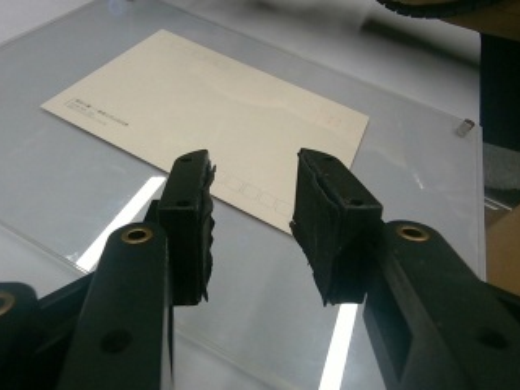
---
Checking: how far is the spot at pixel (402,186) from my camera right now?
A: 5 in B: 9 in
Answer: B
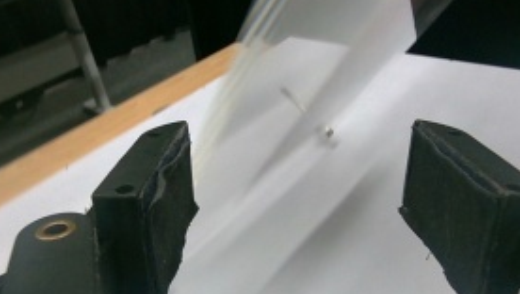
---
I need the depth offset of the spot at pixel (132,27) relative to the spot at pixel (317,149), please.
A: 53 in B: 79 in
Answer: B
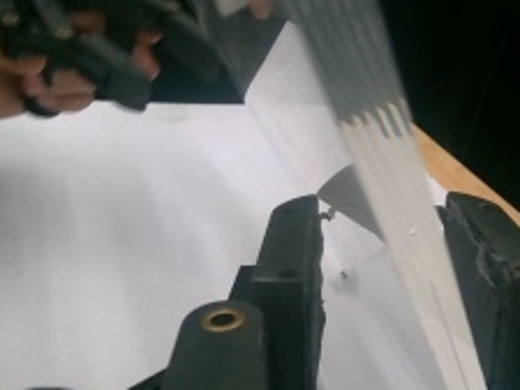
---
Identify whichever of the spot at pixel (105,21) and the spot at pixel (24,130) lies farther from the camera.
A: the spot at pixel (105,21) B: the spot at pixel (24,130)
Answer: B
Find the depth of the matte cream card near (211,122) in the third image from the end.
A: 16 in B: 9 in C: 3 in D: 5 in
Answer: B
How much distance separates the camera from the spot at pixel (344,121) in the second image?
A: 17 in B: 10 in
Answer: A
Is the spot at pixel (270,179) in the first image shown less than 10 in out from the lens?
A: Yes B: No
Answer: A
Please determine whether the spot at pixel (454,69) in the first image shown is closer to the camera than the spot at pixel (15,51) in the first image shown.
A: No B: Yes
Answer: A
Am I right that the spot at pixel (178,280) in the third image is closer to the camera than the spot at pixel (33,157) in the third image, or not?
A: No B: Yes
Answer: B
